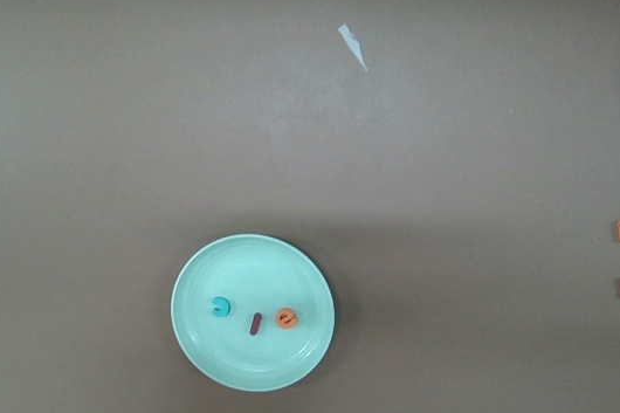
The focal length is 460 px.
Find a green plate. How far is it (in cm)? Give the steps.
Position in the image: (263, 276)
Opposite edges: (195, 255), (311, 370)
Apparent span = sqrt((311 - 195)**2 + (370 - 255)**2) = 163 px
True span ~ 19.7 cm
Distance from the camera = focal length * true span / apparent span = 460 * 19.7 / 163 = 55.6 cm
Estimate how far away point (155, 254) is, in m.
0.563
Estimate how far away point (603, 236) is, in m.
0.499
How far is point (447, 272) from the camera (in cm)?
52.7
